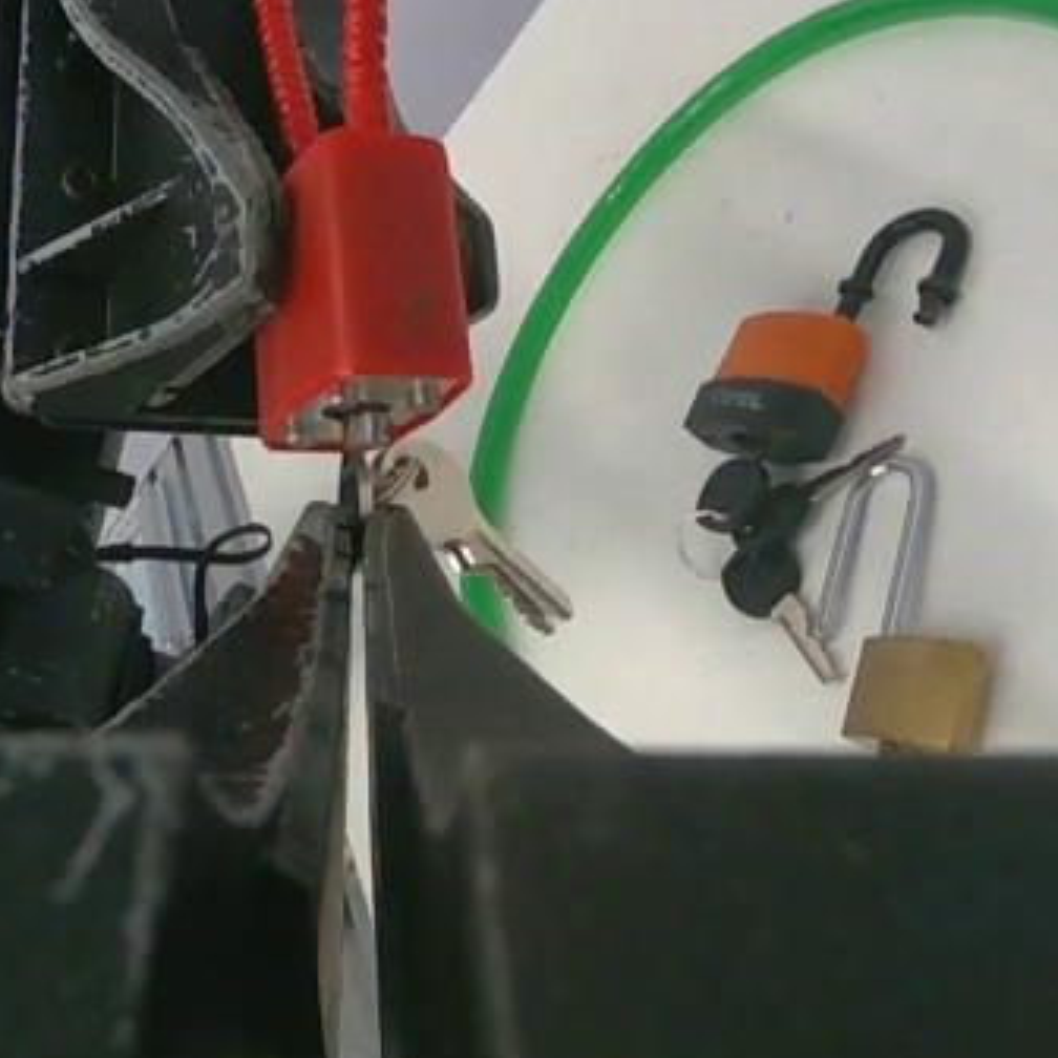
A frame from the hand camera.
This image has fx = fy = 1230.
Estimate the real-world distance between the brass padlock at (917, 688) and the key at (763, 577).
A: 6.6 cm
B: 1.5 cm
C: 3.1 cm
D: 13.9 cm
A
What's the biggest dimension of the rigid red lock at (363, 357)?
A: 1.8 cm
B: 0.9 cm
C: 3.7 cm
C
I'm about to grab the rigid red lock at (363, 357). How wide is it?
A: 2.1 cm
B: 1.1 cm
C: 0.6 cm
A
